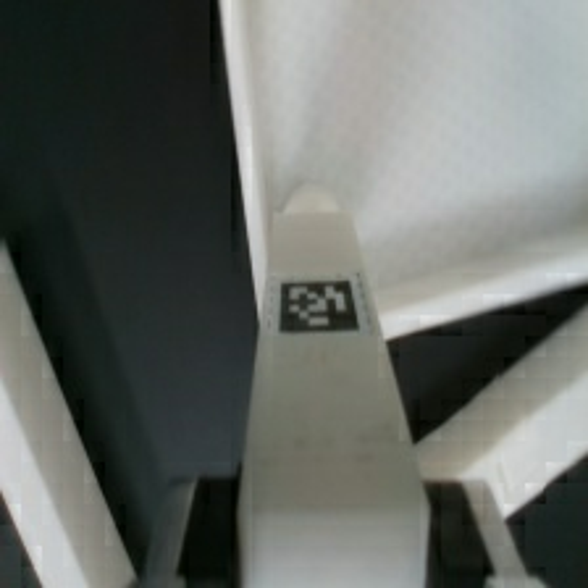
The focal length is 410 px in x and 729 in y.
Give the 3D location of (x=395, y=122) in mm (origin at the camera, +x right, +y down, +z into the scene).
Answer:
(45, -44, 193)

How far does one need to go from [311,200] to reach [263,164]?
0.080ft

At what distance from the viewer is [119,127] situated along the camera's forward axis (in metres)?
0.203

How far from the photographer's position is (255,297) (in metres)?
0.211

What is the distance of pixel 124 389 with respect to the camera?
0.222 metres

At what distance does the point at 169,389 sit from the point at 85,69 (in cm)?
9.8

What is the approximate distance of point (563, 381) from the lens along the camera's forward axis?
0.181 meters

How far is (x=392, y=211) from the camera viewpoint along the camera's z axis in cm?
19.9

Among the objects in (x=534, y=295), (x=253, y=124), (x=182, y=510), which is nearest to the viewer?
(x=182, y=510)

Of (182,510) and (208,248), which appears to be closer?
(182,510)

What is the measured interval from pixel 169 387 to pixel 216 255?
0.049 m

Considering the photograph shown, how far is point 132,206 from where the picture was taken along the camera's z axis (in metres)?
0.208

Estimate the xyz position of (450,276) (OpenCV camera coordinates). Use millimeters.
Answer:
(72, -3, 198)

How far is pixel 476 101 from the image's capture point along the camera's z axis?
190mm

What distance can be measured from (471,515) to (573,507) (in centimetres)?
18.3

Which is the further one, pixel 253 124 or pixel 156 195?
pixel 156 195

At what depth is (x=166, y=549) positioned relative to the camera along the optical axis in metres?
0.075

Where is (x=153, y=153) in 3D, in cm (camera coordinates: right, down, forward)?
(-7.1, -3.7, 20.3)

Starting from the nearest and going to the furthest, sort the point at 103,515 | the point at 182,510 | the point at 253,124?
1. the point at 182,510
2. the point at 253,124
3. the point at 103,515

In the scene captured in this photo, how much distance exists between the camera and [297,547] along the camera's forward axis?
6.6cm

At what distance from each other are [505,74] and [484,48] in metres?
0.012

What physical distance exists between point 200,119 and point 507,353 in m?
0.165
